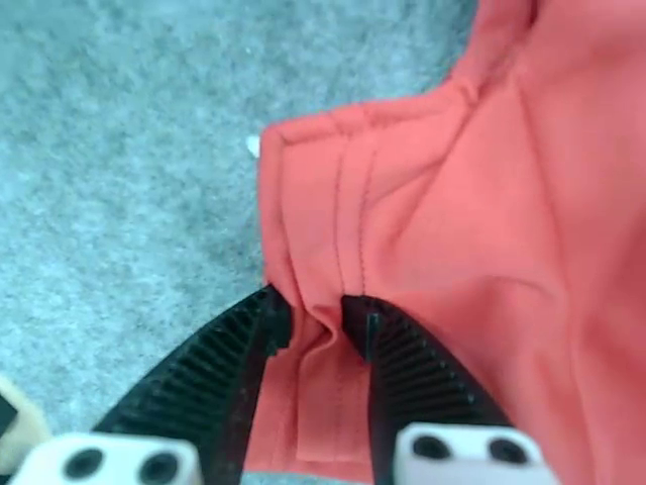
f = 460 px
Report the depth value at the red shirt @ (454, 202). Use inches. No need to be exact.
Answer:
Depth: 4 in.
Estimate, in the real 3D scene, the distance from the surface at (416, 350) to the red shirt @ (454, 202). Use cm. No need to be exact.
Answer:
They're about 3 cm apart.
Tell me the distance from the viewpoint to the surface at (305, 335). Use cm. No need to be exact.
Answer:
Looks like 12 cm.
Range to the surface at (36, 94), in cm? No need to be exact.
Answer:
It's 10 cm away.
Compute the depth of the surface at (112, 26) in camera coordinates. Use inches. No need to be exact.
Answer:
Around 4 in.
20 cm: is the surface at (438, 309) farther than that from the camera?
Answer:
no
